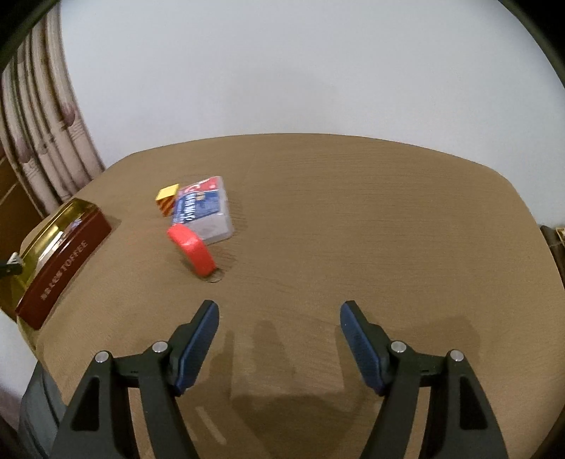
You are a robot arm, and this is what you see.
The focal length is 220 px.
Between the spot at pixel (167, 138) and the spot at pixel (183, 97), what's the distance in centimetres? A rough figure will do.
About 17 cm.

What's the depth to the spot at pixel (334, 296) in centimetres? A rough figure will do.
I'd say 18 cm.

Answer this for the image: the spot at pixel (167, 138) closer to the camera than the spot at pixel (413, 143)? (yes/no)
no

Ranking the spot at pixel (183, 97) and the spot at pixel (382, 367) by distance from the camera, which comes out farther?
the spot at pixel (183, 97)

